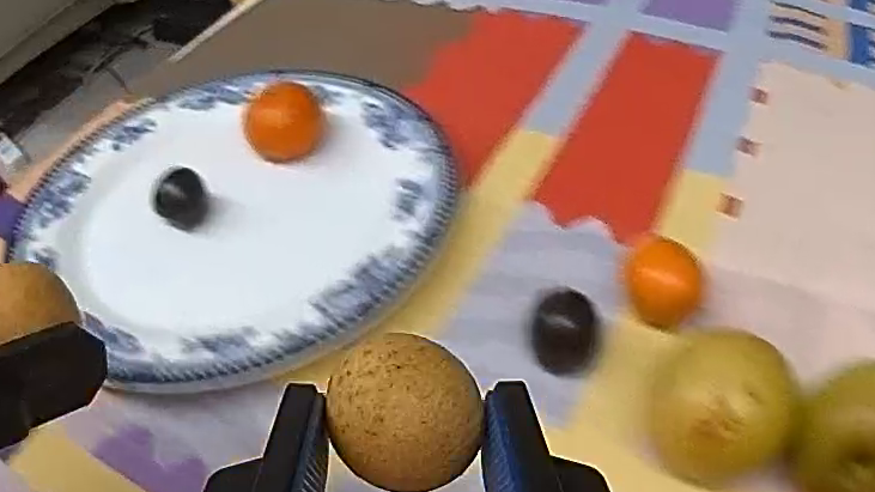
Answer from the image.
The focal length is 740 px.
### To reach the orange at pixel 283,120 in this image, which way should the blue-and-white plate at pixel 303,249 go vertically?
up

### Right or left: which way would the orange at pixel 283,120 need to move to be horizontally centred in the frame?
right

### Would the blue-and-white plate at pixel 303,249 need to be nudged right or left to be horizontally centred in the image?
right

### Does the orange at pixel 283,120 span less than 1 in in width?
No.

